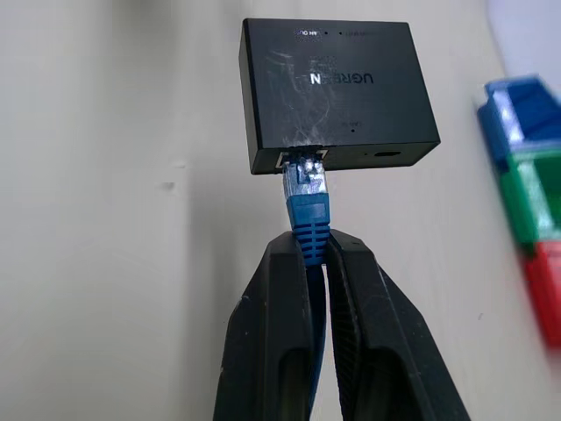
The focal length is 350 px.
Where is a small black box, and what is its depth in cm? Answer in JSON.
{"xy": [334, 89], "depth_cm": 10.1}
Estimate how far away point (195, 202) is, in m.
0.20
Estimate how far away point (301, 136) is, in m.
0.09
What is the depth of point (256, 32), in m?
0.10
